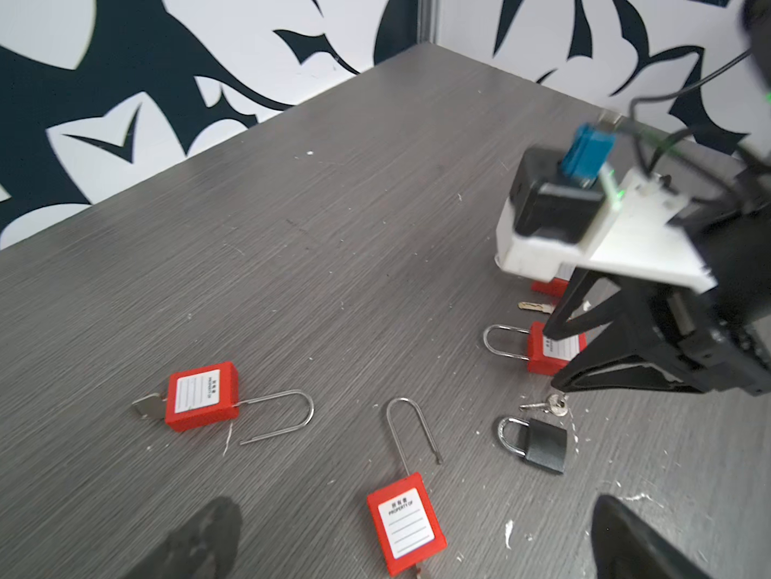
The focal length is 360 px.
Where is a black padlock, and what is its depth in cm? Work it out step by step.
Pixel: (543, 453)
Edge pixels: (526, 461), (540, 420)
Size in the image = sqrt((540 - 526)^2 + (461 - 420)^2) = 43 px
Real size: about 3.1 cm
Distance from the camera = focal length * real size / size in the image = 360 * 3.1 / 43 = 26.0 cm
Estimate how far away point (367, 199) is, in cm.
44.5
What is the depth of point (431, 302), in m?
0.358
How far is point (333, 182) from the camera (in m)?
0.462
